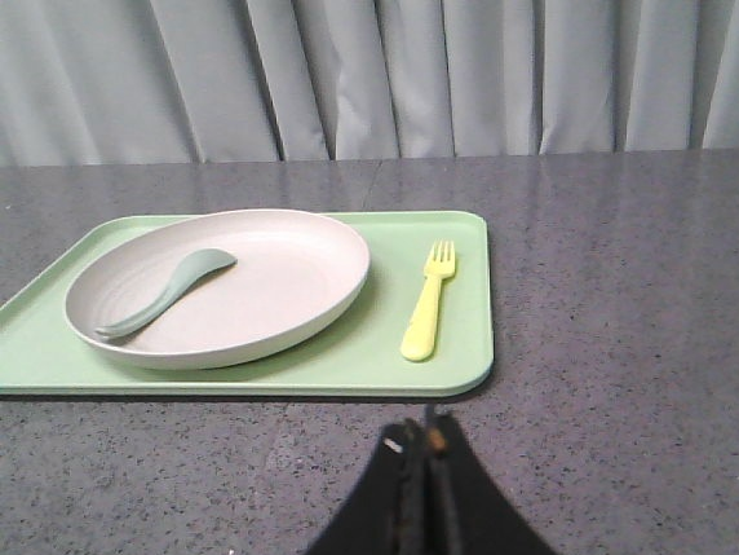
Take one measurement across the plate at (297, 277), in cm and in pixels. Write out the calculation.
Real span: about 21.8 cm
Edges: (66, 317), (369, 262)
Span in pixels = sqrt((369 - 66)^2 + (317 - 262)^2) = 308 px
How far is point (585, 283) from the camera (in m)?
0.50
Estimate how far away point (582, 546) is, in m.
0.30
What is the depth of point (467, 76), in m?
0.74
